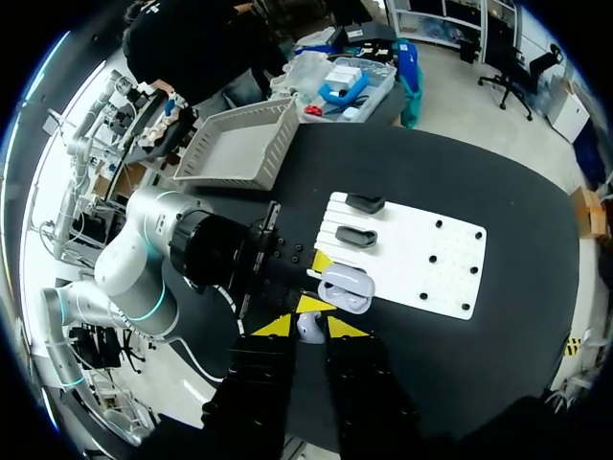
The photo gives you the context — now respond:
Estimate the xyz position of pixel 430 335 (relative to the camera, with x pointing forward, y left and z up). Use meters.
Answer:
(0.259, -0.193, -0.154)

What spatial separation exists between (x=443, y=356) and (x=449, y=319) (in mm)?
64

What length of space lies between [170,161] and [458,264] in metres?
2.489

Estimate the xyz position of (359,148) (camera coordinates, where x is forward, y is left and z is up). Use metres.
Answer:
(0.386, -0.103, 0.195)

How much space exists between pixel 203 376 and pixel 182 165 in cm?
59.9

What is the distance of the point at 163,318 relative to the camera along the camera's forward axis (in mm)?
247

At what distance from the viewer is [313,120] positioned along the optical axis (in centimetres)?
54.2

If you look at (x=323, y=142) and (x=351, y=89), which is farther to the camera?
(x=351, y=89)

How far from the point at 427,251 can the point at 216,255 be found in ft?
0.977

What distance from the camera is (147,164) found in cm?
146.4

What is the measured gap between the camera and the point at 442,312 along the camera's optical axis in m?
0.255

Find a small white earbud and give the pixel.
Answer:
[308,327]

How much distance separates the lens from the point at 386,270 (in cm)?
30.4

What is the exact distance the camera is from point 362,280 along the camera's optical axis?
158mm

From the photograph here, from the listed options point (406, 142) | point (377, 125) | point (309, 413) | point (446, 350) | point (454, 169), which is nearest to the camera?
point (446, 350)

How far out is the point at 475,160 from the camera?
29.1 cm

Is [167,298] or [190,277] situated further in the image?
[167,298]

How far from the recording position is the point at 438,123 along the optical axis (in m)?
1.105
